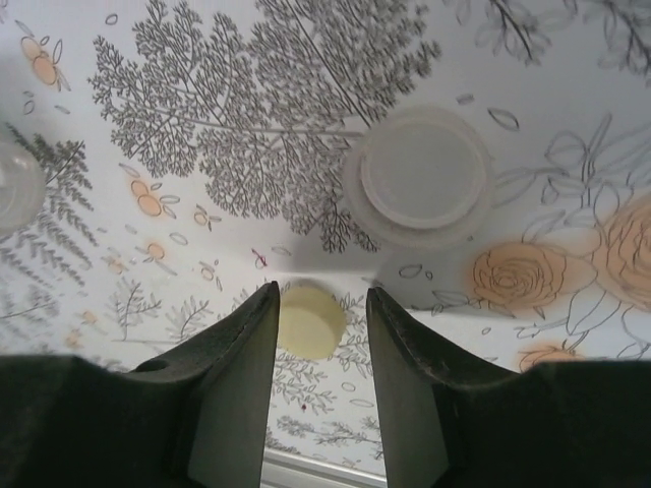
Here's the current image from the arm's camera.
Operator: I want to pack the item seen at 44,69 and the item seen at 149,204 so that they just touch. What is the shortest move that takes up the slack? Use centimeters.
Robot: ~5.1cm
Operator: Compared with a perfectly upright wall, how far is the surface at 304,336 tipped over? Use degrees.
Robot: ~60 degrees
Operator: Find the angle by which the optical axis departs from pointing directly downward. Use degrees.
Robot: ~38 degrees
